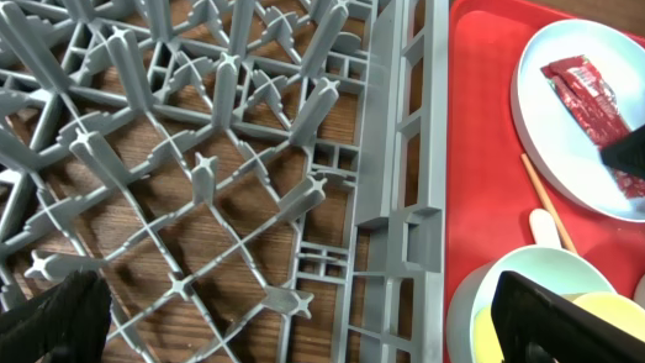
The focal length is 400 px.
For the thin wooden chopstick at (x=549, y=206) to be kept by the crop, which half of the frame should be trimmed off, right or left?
Left

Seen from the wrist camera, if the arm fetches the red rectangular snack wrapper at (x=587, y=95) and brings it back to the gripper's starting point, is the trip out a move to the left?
No

